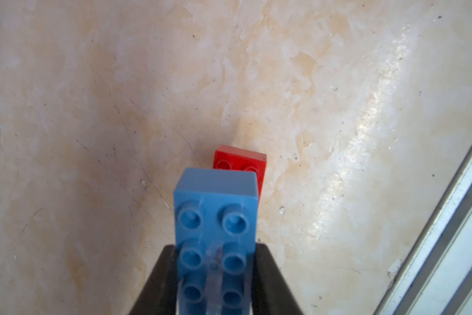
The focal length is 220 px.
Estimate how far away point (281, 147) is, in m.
0.202
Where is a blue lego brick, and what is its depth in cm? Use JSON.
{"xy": [215, 195], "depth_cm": 8.0}
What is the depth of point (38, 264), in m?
0.285
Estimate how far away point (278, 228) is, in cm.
21.1
